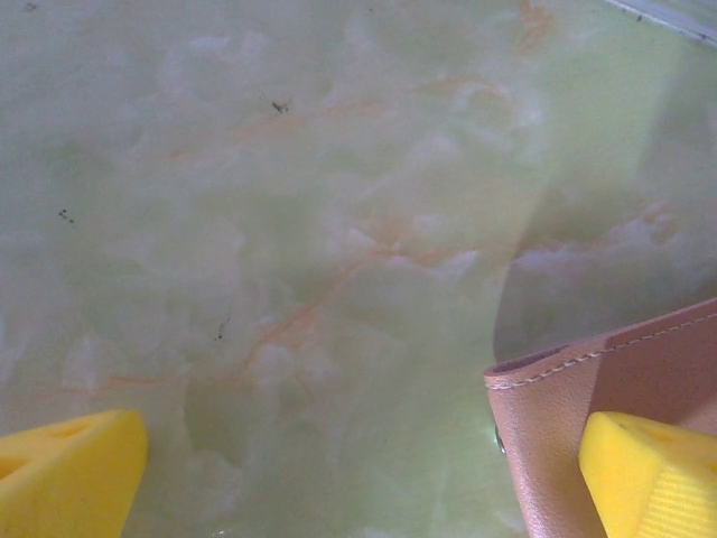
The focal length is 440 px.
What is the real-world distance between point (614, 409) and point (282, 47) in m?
0.11

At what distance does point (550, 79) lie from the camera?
106mm

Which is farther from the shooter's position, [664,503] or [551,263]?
[551,263]

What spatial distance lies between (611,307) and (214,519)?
0.10 metres

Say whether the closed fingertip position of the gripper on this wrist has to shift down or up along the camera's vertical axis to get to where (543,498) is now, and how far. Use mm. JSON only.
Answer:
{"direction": "down", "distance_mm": 20}

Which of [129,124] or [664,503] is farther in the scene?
[129,124]

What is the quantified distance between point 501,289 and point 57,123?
0.353ft

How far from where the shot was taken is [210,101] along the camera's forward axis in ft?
0.33

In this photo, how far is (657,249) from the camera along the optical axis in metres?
0.11

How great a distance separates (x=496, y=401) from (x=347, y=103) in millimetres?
75

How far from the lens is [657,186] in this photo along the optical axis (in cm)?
10.7

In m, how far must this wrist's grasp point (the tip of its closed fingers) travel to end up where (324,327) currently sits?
0.02

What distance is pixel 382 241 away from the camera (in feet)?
0.33

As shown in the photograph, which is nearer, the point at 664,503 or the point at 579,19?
the point at 664,503

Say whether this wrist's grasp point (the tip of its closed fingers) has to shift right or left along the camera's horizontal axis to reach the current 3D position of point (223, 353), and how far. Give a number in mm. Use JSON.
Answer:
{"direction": "left", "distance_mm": 31}

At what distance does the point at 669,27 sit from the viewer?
0.11 meters

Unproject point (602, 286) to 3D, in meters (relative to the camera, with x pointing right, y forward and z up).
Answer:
(0.058, 0.104, -0.004)

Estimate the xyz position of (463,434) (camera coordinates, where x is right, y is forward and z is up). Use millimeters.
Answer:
(24, 101, -38)

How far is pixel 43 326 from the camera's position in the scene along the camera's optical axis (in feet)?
0.31

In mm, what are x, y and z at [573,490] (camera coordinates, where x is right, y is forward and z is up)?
(47, 95, -48)

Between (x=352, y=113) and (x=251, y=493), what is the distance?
89mm

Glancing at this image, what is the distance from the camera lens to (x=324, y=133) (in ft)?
0.33

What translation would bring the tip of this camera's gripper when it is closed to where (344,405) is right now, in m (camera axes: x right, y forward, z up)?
(-0.004, 0.004, -0.001)

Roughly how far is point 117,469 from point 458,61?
115 millimetres

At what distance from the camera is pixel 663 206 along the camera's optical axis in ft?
0.35
